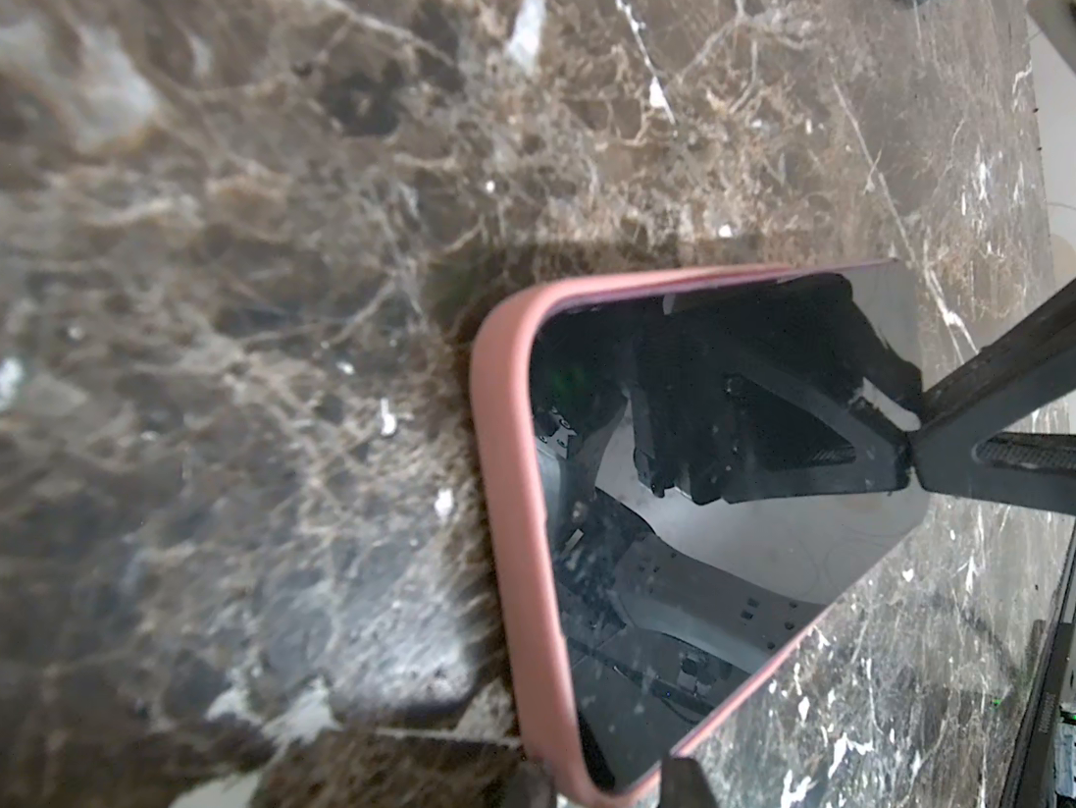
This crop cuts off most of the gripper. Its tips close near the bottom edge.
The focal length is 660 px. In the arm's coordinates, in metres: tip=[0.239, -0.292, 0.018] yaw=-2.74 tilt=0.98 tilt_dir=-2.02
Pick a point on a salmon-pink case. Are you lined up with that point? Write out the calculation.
Salmon-pink case: pixel (500, 355)
Going straight down, the gripper lands at: (601, 806)
Gap right in the image ≈ -0.017 m
Gap up in the image ≈ 0.058 m
Image right, in the arm's axes = (cos(yaw), sin(yaw)) = (cos(-2.74), sin(-2.74)) = (-0.920, -0.391)
Image up, in the arm's axes = (-sin(yaw), cos(yaw)) = (0.391, -0.920)
Move = gap right * image right + gap up * image up = -0.017 * (-0.920, -0.391) + 0.058 * (0.391, -0.920) = (0.038, -0.047) m
New position = tip + move = (0.239, -0.292) + (0.038, -0.047) = (0.277, -0.339) m
Distance to move = sqrt(0.038^2 + (-0.047)^2) = 0.060 m
Lined up (within 0.02 m)? 0.060 >= 0.02, so no
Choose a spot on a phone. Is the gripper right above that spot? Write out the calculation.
Phone: pixel (690, 408)
Going straight down, the gripper lands at: (601, 806)
Gap right in the image ≈ 0.022 m
Gap up in the image ≈ 0.055 m
Image right, in the arm's axes = (cos(yaw), sin(yaw)) = (cos(-2.74), sin(-2.74)) = (-0.920, -0.391)
Image up, in the arm's axes = (-sin(yaw), cos(yaw)) = (0.391, -0.920)
Move = gap right * image right + gap up * image up = 0.022 * (-0.920, -0.391) + 0.055 * (0.391, -0.920) = (0.001, -0.059) m
New position = tip + move = (0.239, -0.292) + (0.001, -0.059) = (0.240, -0.351) m
Distance to move = sqrt(0.001^2 + (-0.059)^2) = 0.059 m
Lined up (within 0.02 m)? 0.059 >= 0.02, so no
